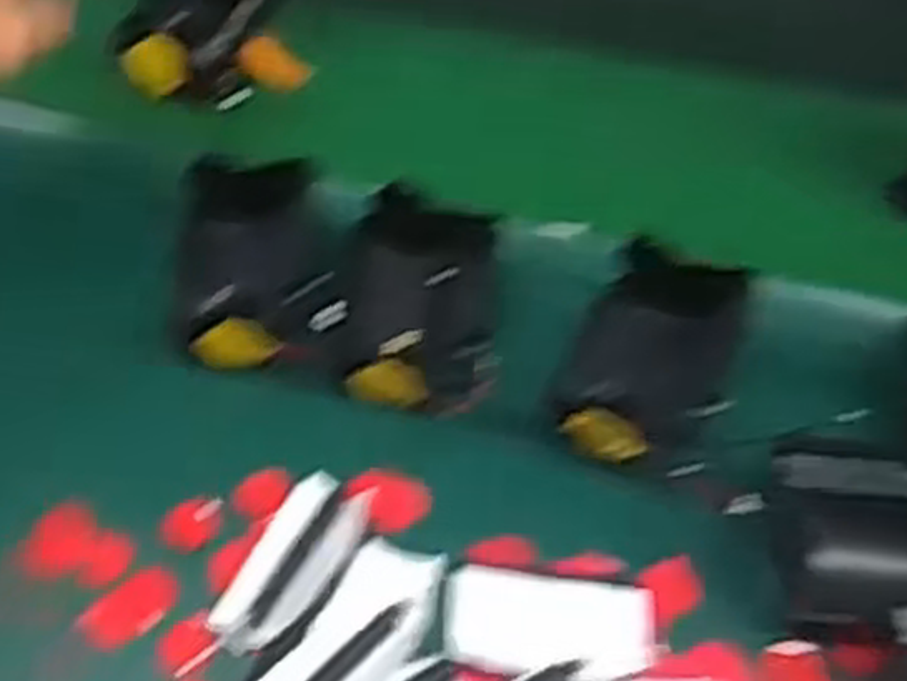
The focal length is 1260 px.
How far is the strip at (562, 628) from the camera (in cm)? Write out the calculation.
Edges: (443, 614), (655, 641)
Physical size ≈ 6.5 cm
Size in pixels = √((655 - 443)² + (641 - 614)²) = 214 px
Depth = focal length × physical size / size in pixels = 1260 × 6.5 / 214 = 38.3 cm
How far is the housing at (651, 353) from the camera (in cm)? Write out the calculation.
Edges: (673, 248), (606, 466)
Physical size ≈ 7.6 cm
Size in pixels = √((673 - 606)² + (466 - 248)²) = 228 px
Depth = focal length × physical size / size in pixels = 1260 × 7.6 / 228 = 42.0 cm
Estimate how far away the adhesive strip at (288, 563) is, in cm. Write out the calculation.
Edges: (345, 486), (228, 649)
Physical size ≈ 6.3 cm
Size in pixels = √((345 - 228)² + (649 - 486)²) = 201 px
Depth = focal length × physical size / size in pixels = 1260 × 6.3 / 201 = 39.5 cm
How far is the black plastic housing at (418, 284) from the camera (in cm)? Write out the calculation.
Edges: (417, 189), (417, 411)
Physical size ≈ 7.8 cm
Size in pixels = 411 - 189 = 222 px
Depth = focal length × physical size / size in pixels = 1260 × 7.8 / 222 = 44.3 cm
